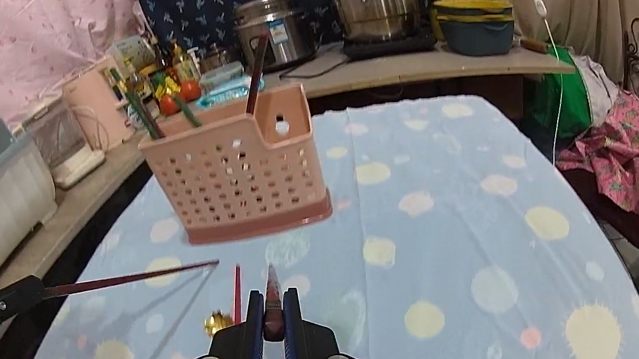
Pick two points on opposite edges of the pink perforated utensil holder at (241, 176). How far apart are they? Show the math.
Actual size: about 15.8 cm
Edges: (218, 106), (253, 236)
Size in the image = sqrt((253 - 218)^2 + (236 - 106)^2) = 135 px
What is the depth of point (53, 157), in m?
0.784
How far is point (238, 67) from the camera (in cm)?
96.4
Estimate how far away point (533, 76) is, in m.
0.637
